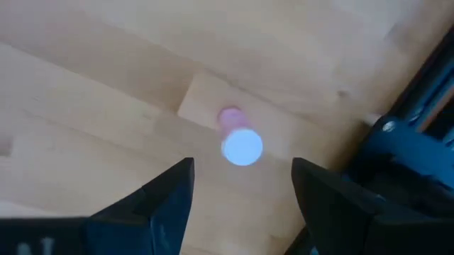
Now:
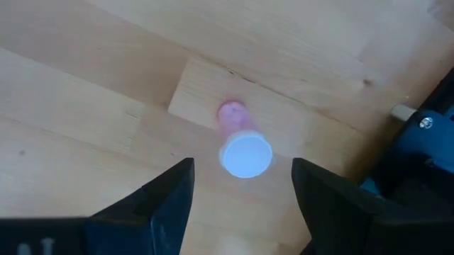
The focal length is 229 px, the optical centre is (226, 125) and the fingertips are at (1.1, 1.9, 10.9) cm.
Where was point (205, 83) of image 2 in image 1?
[208, 92]
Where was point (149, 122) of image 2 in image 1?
[162, 124]
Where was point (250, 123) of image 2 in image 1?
[246, 123]
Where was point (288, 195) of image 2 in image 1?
[279, 190]
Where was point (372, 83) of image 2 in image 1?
[345, 94]
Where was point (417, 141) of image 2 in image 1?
[382, 142]
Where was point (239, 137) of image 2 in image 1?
[237, 132]
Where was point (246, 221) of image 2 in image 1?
[242, 213]
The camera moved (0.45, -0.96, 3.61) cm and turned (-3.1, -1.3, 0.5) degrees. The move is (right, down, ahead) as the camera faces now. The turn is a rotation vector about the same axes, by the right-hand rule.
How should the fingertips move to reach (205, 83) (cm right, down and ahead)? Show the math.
In image 1: (208, 92)
Lens distortion: small
Without the rotation = (208, 92) rotated by (3.1, 1.3, -0.5) degrees = (213, 79)
Parallax in x = 213 - 205 = 8 px, too small to triangulate
Estimated depth ≈ 16.6 cm
Right of the camera = (x - centre x) * depth / focal length = (205 - 226) * 16.6 / 229 = -1.5 cm
Down from the camera = (y - centre y) * depth / focal length = (83 - 125) * 16.6 / 229 = -3.0 cm
Offset = (right, down, depth) - fingertips = (-1.5, -3.0, 16.6) - (1.1, 1.9, 10.9) = (-2.6, -4.9, 5.7) cm
If I closed now, would that point be between the fingertips? no
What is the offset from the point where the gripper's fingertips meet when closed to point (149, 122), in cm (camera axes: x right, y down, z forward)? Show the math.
In image 1: (162, 124)
Lens distortion: small, but there's too little parallax to triangulate reliably
Estimated depth ≈ 17.4 cm
Right of the camera = (x - centre x) * depth / focal length = (149 - 226) * 17.4 / 229 = -5.9 cm
Down from the camera = (y - centre y) * depth / focal length = (122 - 125) * 17.4 / 229 = -0.2 cm
Offset = (right, down, depth) - fingertips = (-5.9, -0.2, 17.4) - (1.1, 1.9, 10.9) = (-7.0, -2.1, 6.5) cm
If I closed now, would that point be between the fingertips? no
